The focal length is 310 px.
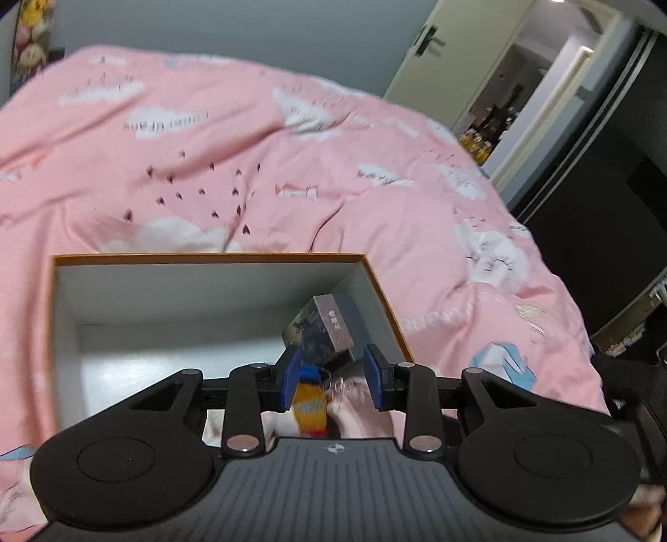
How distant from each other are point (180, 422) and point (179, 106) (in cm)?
65.0

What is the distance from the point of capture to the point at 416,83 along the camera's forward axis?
1875 mm

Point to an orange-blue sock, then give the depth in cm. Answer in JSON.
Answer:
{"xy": [309, 402], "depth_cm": 26.4}

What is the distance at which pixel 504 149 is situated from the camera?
2824mm

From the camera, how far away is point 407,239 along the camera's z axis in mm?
431

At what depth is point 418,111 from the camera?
6.856 ft

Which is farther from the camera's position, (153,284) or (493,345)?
(493,345)

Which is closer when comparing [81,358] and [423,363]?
[81,358]

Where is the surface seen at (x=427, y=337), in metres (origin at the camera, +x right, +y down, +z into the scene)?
(0.108, 0.068, 0.349)

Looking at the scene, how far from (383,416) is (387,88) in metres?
2.282

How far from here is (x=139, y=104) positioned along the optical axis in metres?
0.470

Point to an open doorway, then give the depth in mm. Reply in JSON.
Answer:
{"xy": [521, 84], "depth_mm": 3621}

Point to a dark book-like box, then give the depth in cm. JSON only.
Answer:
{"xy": [334, 325], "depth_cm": 29.7}

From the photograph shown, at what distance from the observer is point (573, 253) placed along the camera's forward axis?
4.984 ft

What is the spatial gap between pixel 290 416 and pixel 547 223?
2.104m

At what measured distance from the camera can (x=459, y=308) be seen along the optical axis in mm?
371

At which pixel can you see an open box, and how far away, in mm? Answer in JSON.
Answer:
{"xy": [209, 262], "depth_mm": 241}

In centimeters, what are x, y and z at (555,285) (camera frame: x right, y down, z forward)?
(47.0, 1.2, 54.5)

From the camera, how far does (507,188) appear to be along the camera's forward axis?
197.7 cm

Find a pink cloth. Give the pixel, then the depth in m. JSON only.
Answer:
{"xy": [359, 405], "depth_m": 0.258}

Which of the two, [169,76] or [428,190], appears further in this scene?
[428,190]

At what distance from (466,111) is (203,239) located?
2633mm
